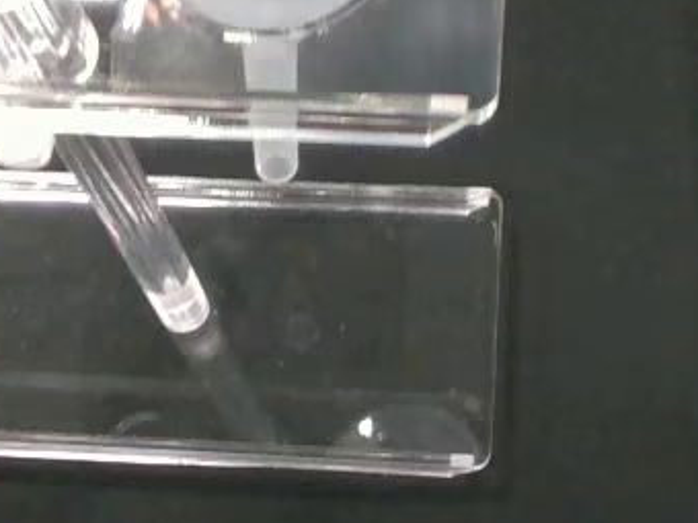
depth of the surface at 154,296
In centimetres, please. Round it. About 38 centimetres.
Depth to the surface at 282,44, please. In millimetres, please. About 219 millimetres.
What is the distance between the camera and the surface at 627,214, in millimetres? About 406 millimetres.
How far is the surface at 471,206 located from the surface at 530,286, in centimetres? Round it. About 3 centimetres.
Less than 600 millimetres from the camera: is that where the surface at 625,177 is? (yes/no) Yes.
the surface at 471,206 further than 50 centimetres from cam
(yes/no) No.
